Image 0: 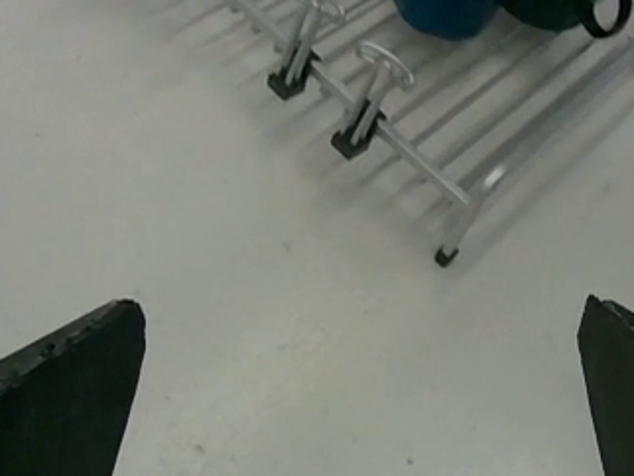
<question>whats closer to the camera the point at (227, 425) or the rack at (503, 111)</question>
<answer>point at (227, 425)</answer>
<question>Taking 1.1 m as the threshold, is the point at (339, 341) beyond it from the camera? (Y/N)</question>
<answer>N</answer>
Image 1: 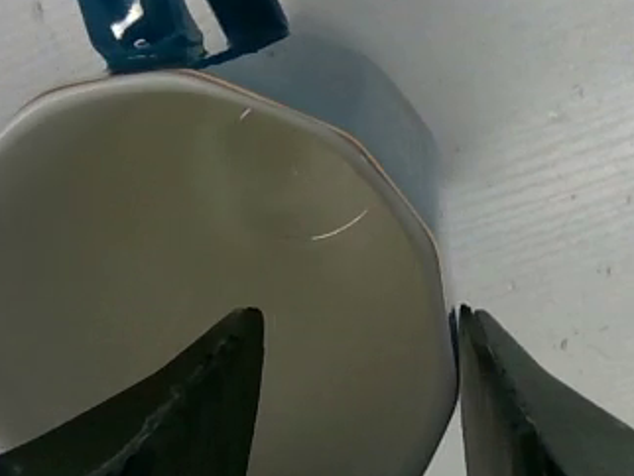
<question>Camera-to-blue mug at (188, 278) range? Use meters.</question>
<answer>0.185</answer>
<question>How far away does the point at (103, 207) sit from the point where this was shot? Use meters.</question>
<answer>0.152</answer>
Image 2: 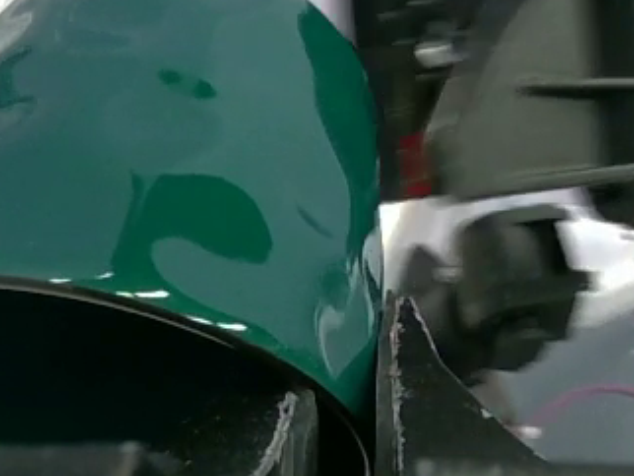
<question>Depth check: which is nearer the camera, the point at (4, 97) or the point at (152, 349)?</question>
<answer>point at (4, 97)</answer>
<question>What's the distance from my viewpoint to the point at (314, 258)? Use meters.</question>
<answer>0.115</answer>
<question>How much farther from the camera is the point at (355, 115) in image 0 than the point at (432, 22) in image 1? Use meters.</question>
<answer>0.295</answer>
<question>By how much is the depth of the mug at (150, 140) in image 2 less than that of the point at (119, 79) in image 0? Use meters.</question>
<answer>0.463</answer>
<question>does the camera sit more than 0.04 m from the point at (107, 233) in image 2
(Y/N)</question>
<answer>Y</answer>
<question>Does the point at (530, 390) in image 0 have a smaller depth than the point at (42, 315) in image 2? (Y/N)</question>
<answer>N</answer>
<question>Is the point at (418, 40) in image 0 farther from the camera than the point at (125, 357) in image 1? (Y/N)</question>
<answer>Y</answer>
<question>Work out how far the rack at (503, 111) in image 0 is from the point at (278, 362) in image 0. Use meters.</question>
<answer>0.283</answer>
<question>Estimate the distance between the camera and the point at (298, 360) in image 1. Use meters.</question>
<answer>0.171</answer>
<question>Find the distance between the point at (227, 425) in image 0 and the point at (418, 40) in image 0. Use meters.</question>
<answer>0.357</answer>
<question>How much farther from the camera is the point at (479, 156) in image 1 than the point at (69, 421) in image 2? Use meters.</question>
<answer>0.065</answer>
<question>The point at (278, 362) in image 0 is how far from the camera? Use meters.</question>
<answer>0.484</answer>
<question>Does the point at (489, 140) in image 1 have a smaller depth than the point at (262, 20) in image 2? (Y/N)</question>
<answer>N</answer>
